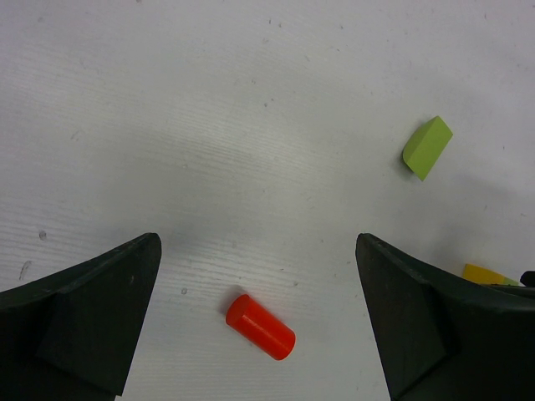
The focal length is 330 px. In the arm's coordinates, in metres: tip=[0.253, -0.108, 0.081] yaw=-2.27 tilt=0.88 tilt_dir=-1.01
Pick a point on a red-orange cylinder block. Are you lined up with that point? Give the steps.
Red-orange cylinder block: pixel (247, 317)
Spot straight below the gripper: (216, 235)
Error right in the picture ≈ 0.019 m
Error up in the picture ≈ -0.055 m
Picture right, in the arm's axes = (cos(yaw), sin(yaw)) = (cos(-2.27), sin(-2.27)) = (-0.644, -0.765)
Picture up, in the arm's axes = (-sin(yaw), cos(yaw)) = (0.765, -0.644)
Move = error right · picture right + error up · picture up = 0.019 · (-0.644, -0.765) + (-0.055) · (0.765, -0.644) = (-0.054, 0.021) m
Target = tip + move = (0.253, -0.108) + (-0.054, 0.021) = (0.199, -0.087) m
Distance to move = √((-0.054)² + 0.021²) = 0.058 m
Lined up (within 0.02 m)? 0.058 ≥ 0.02, so no
